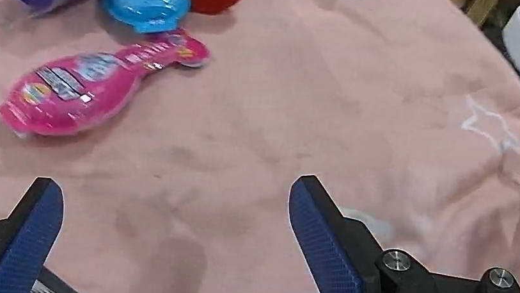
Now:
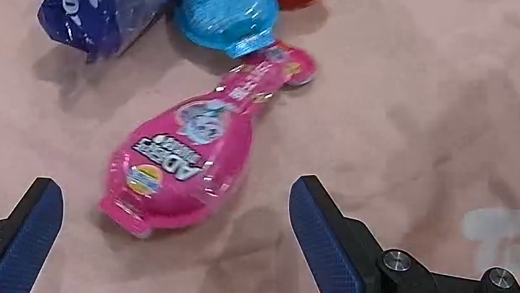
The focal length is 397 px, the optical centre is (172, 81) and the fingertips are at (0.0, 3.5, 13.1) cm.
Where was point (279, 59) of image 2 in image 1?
[177, 44]
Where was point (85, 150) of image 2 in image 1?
[2, 74]
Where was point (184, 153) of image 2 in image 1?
[71, 82]
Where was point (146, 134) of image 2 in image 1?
[49, 66]
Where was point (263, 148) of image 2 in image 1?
[143, 103]
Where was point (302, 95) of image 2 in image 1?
[189, 76]
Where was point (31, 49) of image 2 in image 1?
out of view
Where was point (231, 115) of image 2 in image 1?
[119, 68]
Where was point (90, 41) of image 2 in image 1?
out of view
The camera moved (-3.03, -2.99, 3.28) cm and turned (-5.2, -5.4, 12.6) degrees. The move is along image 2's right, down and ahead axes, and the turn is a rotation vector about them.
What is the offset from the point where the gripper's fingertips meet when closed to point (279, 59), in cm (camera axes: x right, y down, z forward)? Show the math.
In image 1: (177, 44)
Lens distortion: small
Corrected for the turn = (177, 44) rotated by (5.2, 5.4, -12.6) degrees = (202, 3)
Disparity in x = 202 − 279 = -77 px
Pixels from centre = 202 − 172 = 30 px
Depth = (focal length × move right − pixels from centre × move ahead) ÷ disparity = (397 × (-3.03) − 30 × 3.28) ÷ (-77) = (-1202.91 − 98.4) ÷ (-77) = -1301.31 ÷ (-77) = 16.9 cm
Right of the camera ≈ 4.7 cm
Down from the camera ≈ -1.0 cm
Offset = (right, down, depth) − fingertips = (4.7, -1.0, 16.9) − (0.0, 3.5, 13.1) = (4.7, -4.5, 3.8) cm
Between the fingers? no
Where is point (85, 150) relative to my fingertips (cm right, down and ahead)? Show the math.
In image 1: (2, 74)
Lens distortion: large, but it mostly cancels out here
Corrected for the turn = (2, 74) rotated by (5.2, 5.4, -12.6) degrees = (43, 71)
Disparity in y = 71 − 150 = -79 px
Pixels from centre = 71 − 81 = -10 px
Depth = (focal length × move down − pixels from centre × move ahead) ÷ disparity = (397 × (-2.99) − (-10) × 3.28) ÷ (-79) = (-1187.03 − (-32.8)) ÷ (-79) = -1154.23 ÷ (-79) = 14.6 cm
Right of the camera = (x − centre x) × depth ÷ focal length = (85 − 172) × 14.6 ÷ 397 = -3.2 cm
Down from the camera = (y − centre y) × depth ÷ focal length = (150 − 81) × 14.6 ÷ 397 = 2.5 cm
Offset = (right, down, depth) − fingertips = (-3.2, 2.5, 14.6) − (0.0, 3.5, 13.1) = (-3.2, -1.0, 1.5) cm
Between the fingers? no
